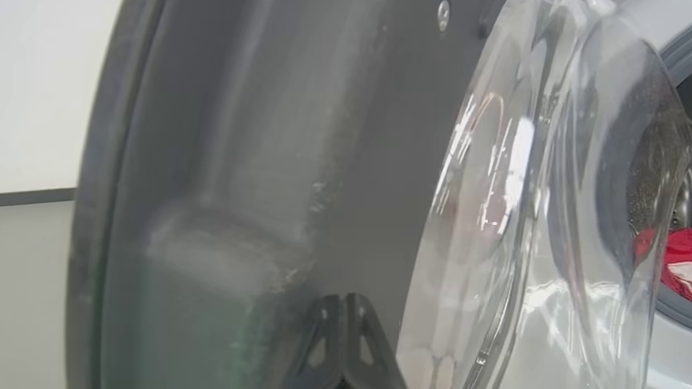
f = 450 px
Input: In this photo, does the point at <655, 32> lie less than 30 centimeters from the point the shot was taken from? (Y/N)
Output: N
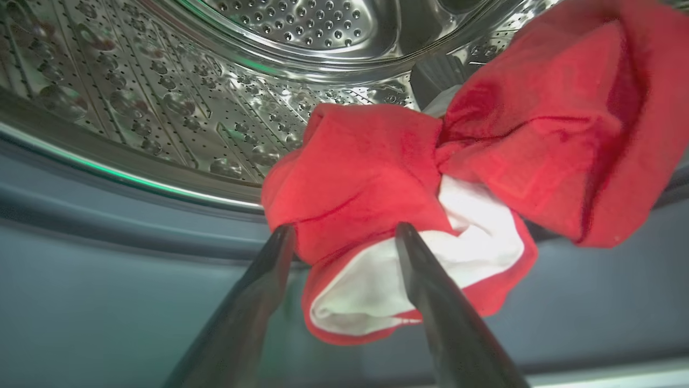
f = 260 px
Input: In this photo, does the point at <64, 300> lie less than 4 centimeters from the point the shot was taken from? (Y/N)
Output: N
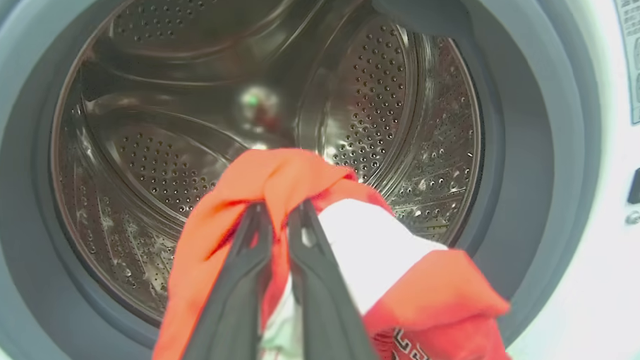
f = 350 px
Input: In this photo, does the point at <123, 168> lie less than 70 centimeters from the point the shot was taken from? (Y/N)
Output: Y
